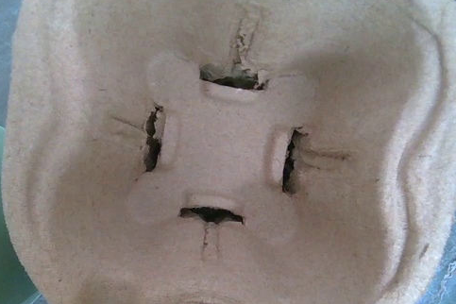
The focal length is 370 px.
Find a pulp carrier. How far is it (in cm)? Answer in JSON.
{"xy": [350, 114], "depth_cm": 10.3}
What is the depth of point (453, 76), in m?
0.082
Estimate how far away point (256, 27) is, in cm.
10.1
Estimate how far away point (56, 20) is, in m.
0.083
